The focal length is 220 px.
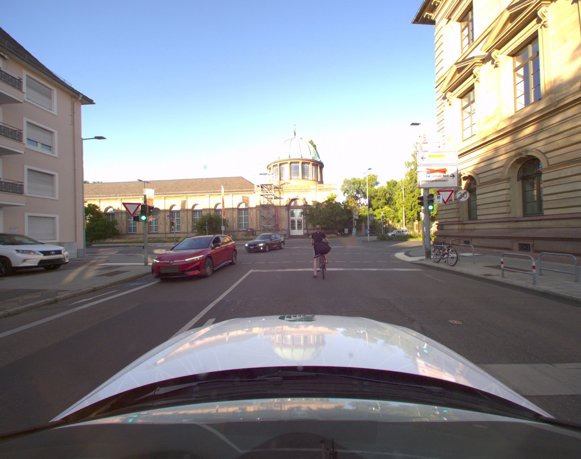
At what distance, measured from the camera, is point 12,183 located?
1223 cm

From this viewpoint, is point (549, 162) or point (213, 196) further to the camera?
point (213, 196)

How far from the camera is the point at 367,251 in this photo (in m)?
16.8

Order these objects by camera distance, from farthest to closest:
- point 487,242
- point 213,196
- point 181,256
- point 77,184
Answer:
point 213,196 > point 77,184 > point 487,242 > point 181,256

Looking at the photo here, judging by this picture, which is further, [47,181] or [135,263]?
[47,181]

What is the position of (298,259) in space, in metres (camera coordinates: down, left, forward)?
(1.61, -0.44, 12.13)

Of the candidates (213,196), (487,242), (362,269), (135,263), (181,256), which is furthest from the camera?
(213,196)

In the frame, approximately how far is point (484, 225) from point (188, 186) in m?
52.2

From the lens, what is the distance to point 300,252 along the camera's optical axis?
1633 centimetres

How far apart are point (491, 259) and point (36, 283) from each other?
1734 centimetres

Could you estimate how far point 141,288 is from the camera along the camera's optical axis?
7.02 meters

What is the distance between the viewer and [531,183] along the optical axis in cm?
1003

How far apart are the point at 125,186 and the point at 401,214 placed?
63.2 metres

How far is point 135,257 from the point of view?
15.9 meters

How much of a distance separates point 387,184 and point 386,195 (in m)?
5.27

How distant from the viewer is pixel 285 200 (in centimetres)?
4512

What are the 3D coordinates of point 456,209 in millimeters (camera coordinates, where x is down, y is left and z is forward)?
(-1186, -10002, 13367)

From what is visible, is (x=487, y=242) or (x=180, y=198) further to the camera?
(x=180, y=198)

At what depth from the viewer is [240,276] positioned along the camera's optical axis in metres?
7.99

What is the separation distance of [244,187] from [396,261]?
135 feet

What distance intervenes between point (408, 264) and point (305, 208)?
34725mm

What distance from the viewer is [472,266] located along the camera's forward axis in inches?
326

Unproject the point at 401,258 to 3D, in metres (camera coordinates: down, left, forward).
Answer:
(1.59, -6.12, 12.21)
